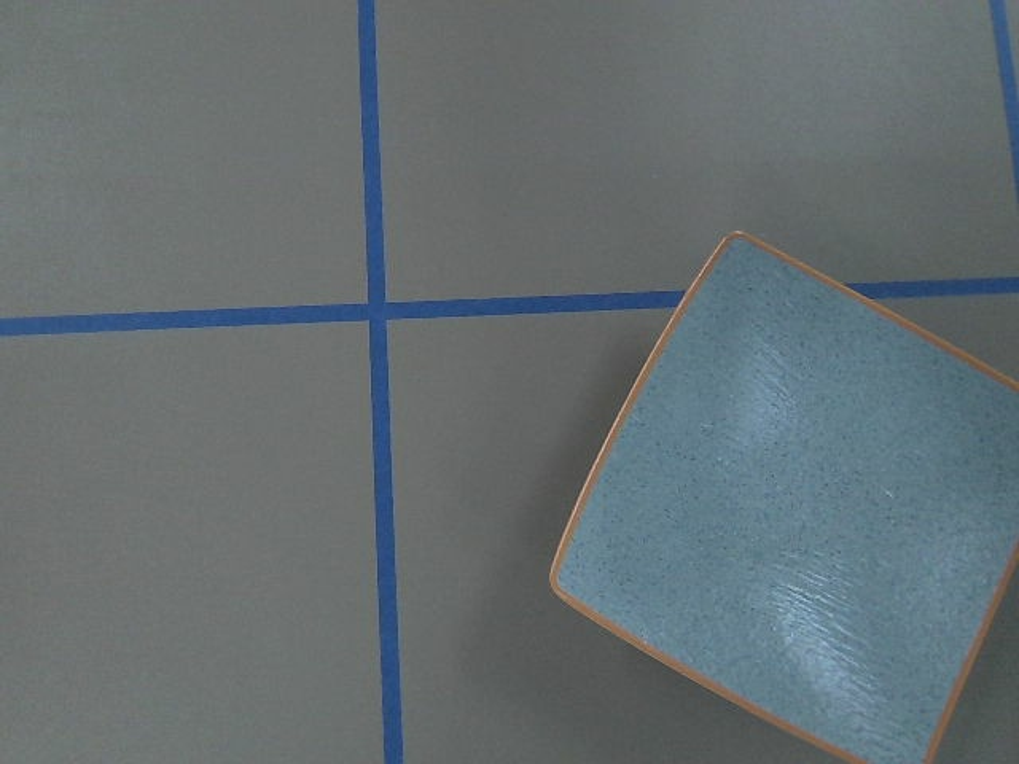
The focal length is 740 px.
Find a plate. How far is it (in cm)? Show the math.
Location: (796, 526)
Edge pixels: (624, 406), (997, 606)
Size in pixels = √((997 − 624)² + (606 − 406)²) = 423 px
Real size ≈ 21.7 cm
Depth = focal length × real size ÷ size in pixels = 740 × 21.7 ÷ 423 = 38.0 cm
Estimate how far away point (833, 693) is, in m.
0.36
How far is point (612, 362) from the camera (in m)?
0.43
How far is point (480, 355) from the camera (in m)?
0.43
